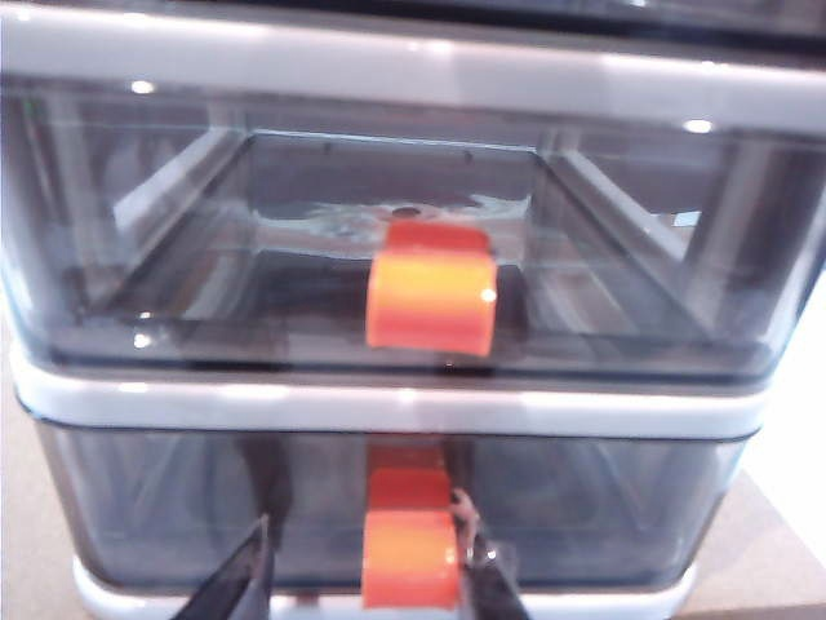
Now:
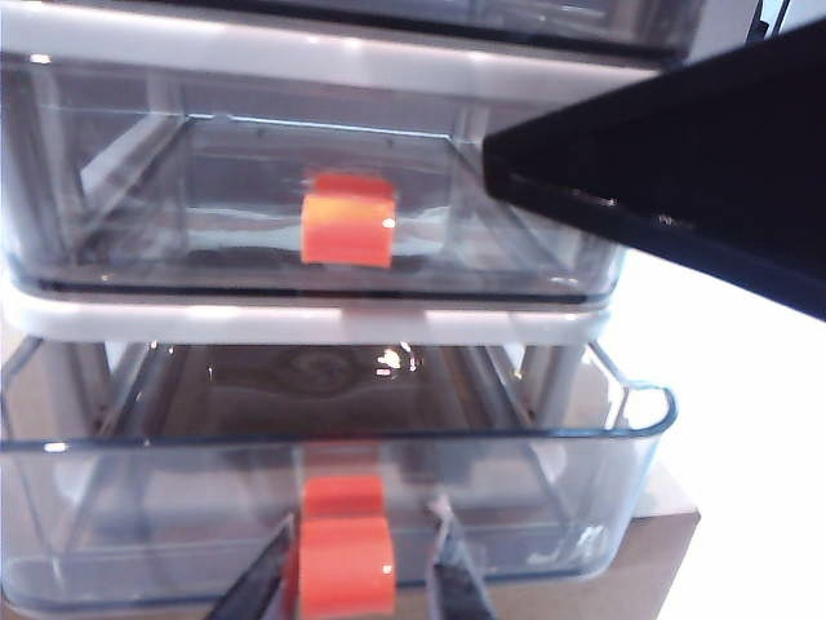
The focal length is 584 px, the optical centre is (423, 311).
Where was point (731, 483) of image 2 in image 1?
out of view
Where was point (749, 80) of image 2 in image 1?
out of view
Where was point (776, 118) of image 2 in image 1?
out of view
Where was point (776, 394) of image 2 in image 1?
out of view
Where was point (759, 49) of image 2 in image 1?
moved
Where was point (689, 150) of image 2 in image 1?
out of view
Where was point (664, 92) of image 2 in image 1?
moved
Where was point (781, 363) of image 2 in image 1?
out of view
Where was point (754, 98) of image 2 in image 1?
out of view
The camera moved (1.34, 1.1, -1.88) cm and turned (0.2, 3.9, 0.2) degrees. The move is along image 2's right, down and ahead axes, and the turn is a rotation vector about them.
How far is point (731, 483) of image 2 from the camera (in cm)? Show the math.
In image 1: out of view, so can't triangulate
Estimated depth: about 31.7 cm
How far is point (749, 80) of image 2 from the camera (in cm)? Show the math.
In image 1: out of view, so can't triangulate
Estimated depth: about 7.7 cm
